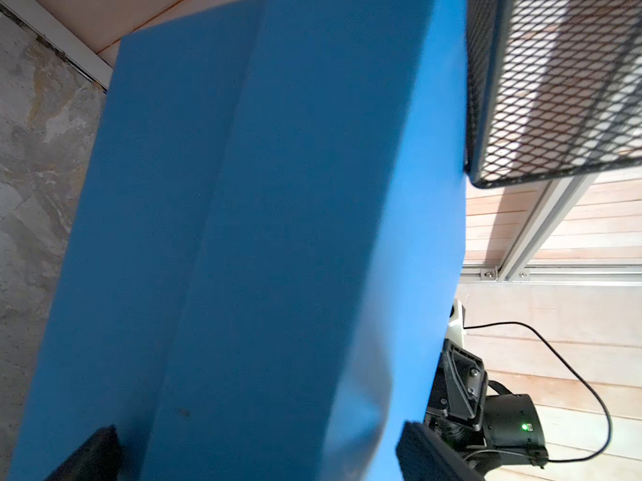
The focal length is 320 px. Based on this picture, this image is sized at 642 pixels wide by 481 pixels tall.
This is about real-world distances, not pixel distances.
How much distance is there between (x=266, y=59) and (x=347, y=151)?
0.028 metres

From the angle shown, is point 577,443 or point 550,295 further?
point 550,295

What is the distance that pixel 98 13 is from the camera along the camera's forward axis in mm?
219

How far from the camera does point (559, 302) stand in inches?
30.83

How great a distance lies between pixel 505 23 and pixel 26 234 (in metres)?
0.269

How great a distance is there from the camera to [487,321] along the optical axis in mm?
824

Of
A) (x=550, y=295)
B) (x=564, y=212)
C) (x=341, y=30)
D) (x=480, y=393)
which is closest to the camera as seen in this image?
(x=341, y=30)

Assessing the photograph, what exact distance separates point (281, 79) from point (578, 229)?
69.8 centimetres

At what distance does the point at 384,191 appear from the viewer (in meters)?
0.068

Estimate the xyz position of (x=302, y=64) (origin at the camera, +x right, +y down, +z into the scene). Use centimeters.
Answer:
(-0.5, -3.6, 7.2)

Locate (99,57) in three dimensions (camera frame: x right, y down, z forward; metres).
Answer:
(-0.189, -0.148, 0.250)

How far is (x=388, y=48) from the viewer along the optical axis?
0.070 metres

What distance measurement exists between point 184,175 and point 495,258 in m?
0.787

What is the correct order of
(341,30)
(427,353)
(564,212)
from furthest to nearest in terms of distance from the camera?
(564,212) > (427,353) > (341,30)

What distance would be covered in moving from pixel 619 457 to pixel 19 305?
935mm

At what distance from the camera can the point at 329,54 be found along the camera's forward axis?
7.1 centimetres

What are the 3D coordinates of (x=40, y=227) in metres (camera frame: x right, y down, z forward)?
(-0.195, -0.009, 0.192)

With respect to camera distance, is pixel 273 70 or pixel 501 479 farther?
pixel 501 479

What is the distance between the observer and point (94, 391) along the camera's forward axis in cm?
8.3

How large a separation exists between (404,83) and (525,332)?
86.8 centimetres

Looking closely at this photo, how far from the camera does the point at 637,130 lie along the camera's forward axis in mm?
132

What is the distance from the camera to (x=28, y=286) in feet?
0.596
